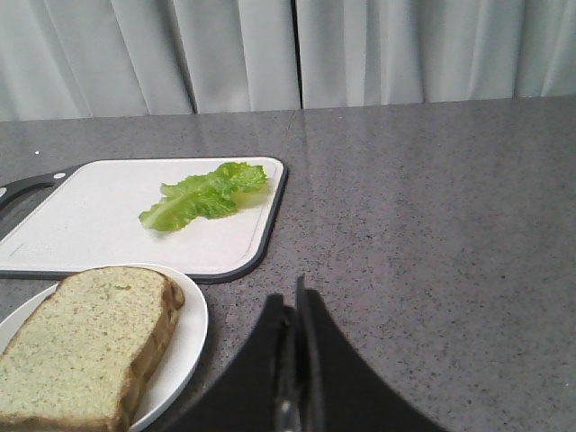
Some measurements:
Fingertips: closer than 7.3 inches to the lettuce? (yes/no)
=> No
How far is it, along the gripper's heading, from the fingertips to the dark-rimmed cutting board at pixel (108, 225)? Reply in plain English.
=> About 14.7 inches.
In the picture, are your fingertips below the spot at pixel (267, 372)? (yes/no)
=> No.
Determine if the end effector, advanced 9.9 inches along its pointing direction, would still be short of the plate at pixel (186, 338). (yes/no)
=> No
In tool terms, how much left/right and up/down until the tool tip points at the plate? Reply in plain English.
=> Just 3.2 inches left and 5.9 inches down.
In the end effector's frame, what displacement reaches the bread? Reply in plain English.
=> It needs 5.9 inches left, 5.3 inches down and 6.8 inches forward.
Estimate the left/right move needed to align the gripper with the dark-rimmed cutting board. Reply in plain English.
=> Looks like 8.2 inches left.
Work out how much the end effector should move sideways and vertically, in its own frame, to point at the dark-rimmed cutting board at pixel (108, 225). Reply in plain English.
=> In gripper coordinates, pointing the fingers straight at the dark-rimmed cutting board at pixel (108, 225) calls for a shift of 8.2 inches left and 5.1 inches down.
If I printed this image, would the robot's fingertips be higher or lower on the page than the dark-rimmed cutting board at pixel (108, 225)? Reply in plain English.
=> The robot's fingertips are lower in the image.
